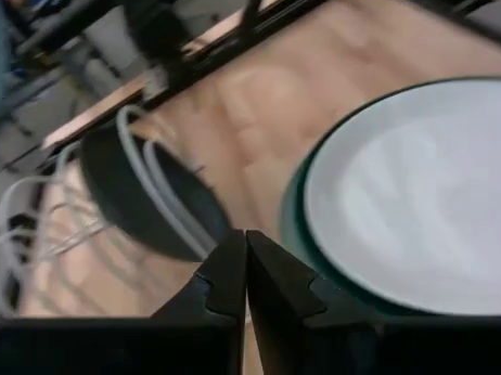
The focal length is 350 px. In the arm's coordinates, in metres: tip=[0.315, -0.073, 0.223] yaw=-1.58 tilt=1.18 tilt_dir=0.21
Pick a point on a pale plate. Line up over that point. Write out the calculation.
Pale plate: at (431, 190)
Spot straight below the gripper: below the image
Error right in the image ≈ 0.101 m
Error up in the image ≈ 0.164 m
Image right, in the arm's axes = (cos(yaw), sin(yaw)) = (cos(-1.58), sin(-1.58)) = (-0.009, -1.000)
Image up, in the arm's axes = (-sin(yaw), cos(yaw)) = (1.000, -0.009)
Move = error right × image right + error up × image up = 0.101 × (-0.009, -1.000) + 0.164 × (1.000, -0.009) = (0.163, -0.102) m
Goal = tip + move = (0.315, -0.073) + (0.163, -0.102) = (0.478, -0.175) m
Length of the move = √(0.163² + (-0.102)²) = 0.192 m
Lined up already (within 0.02 m)? 0.192 ≥ 0.02, so no
